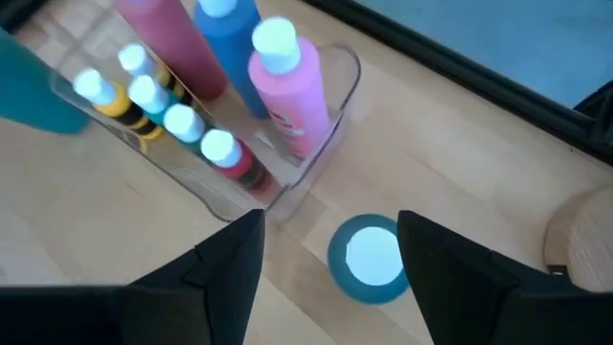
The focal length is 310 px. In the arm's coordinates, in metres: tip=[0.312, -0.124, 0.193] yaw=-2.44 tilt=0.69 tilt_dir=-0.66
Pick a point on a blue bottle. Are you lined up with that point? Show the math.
Blue bottle: pixel (372, 259)
Spot straight below the gripper: (343, 239)
Gap right in the picture ≈ 0.014 m
Gap up in the picture ≈ -0.009 m
Picture right, in the arm's axes = (cos(yaw), sin(yaw)) = (cos(-2.44), sin(-2.44)) = (-0.764, -0.645)
Picture up, in the arm's axes = (-sin(yaw), cos(yaw)) = (0.645, -0.764)
Move = gap right * picture right + gap up * picture up = 0.014 * (-0.764, -0.645) + (-0.009) * (0.645, -0.764) = (-0.017, -0.002) m
Goal = tip + move = (0.312, -0.124) + (-0.017, -0.002) = (0.295, -0.126) m
Length of the move = sqrt((-0.017)^2 + (-0.002)^2) = 0.017 m
Lined up (within 0.02 m)? 0.017 < 0.02, so yes
